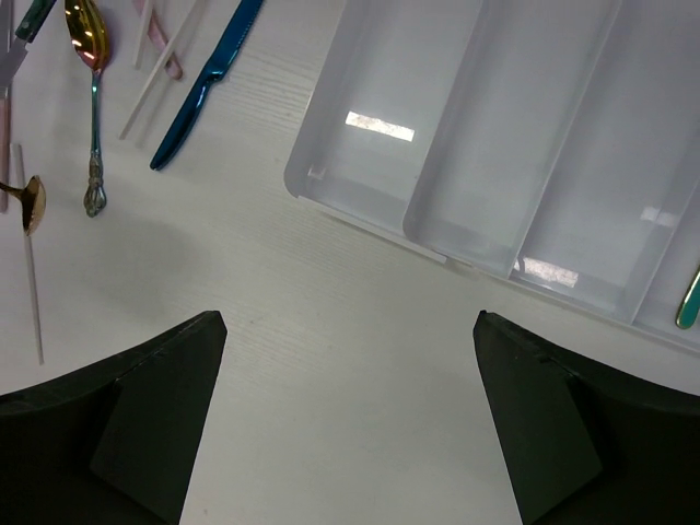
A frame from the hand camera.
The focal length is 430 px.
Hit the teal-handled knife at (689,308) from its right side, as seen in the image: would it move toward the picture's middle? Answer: yes
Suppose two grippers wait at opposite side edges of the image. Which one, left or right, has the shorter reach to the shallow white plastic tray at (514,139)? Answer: right
